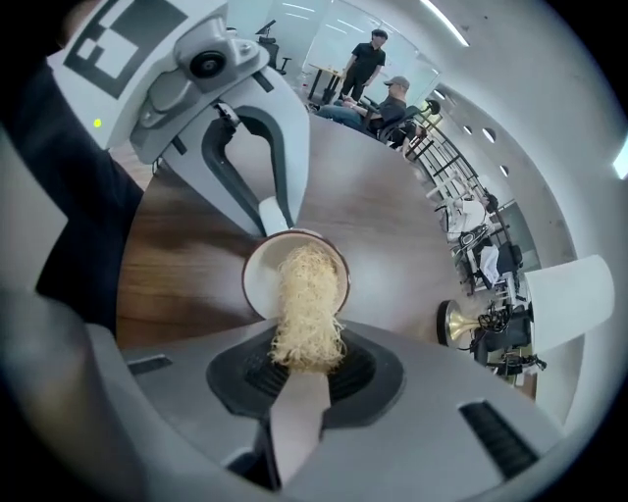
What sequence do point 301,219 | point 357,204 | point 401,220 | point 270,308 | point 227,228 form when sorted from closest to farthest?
point 270,308, point 227,228, point 301,219, point 357,204, point 401,220

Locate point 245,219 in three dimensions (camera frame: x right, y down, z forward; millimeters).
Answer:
(-50, -21, 103)

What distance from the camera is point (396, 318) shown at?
0.234 metres

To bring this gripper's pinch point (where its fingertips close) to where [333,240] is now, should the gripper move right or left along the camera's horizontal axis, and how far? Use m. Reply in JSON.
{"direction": "right", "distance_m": 0.040}

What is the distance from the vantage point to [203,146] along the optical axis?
0.231 ft

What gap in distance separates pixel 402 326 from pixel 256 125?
1.136 ft

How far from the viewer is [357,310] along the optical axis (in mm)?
213

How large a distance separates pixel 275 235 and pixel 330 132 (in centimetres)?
47.9

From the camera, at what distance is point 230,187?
91mm

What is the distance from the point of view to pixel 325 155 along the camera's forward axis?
0.335 meters

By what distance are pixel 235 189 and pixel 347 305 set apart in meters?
0.204

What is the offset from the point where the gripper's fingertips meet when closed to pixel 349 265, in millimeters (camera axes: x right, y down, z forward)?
(67, -23, 132)

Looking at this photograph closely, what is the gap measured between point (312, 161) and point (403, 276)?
1.050 ft

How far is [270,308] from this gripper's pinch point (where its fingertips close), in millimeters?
26

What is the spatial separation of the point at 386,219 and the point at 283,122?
1.022 feet

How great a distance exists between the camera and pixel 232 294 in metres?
0.161

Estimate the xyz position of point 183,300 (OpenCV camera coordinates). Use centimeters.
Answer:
(-15.2, 6.3, 13.6)

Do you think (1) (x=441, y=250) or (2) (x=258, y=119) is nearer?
(2) (x=258, y=119)

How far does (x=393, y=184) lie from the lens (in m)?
0.410

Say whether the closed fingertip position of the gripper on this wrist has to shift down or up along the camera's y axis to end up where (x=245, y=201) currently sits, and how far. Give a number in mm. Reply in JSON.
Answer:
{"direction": "up", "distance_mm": 86}

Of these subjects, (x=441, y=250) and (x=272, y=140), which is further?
(x=441, y=250)

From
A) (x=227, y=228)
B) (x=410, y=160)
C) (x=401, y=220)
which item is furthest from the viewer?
(x=410, y=160)

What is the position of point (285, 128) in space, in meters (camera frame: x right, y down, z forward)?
(-0.018, -0.075, 0.078)

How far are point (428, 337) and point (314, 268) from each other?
341 millimetres

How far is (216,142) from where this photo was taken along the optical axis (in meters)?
0.082

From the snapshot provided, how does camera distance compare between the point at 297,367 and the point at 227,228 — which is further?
the point at 227,228

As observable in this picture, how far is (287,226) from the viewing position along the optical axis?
117 millimetres
